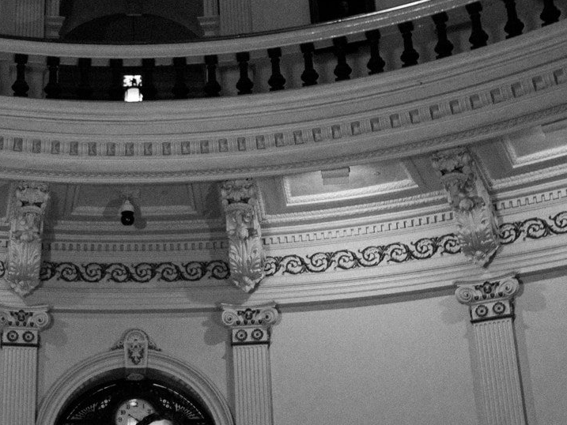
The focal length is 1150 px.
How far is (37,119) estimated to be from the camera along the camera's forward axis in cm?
1203

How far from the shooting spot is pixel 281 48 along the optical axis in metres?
13.6

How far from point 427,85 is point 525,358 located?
9.86 feet

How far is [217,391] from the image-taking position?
12874 mm

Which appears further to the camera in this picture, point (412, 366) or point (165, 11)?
point (165, 11)

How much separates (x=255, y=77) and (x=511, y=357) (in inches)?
174

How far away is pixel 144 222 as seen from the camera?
13.4 m

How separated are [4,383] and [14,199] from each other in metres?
2.06

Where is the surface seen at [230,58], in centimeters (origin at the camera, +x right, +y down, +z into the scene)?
(-65, -184, 1394)

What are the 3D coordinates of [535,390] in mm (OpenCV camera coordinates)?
(2551, 1839, 12174)

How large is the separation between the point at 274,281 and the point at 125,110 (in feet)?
8.59

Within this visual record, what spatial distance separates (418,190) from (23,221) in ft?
14.4

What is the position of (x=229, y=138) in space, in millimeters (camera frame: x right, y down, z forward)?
(-583, -785, 12340)

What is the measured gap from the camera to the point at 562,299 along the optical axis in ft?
40.6

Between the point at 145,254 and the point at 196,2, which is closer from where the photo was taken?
the point at 145,254

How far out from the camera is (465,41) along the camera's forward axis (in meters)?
13.5

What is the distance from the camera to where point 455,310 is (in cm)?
1273

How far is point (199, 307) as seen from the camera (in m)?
13.2

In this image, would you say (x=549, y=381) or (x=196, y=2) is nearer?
(x=549, y=381)

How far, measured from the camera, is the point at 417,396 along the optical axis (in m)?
12.5

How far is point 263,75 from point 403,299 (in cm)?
322
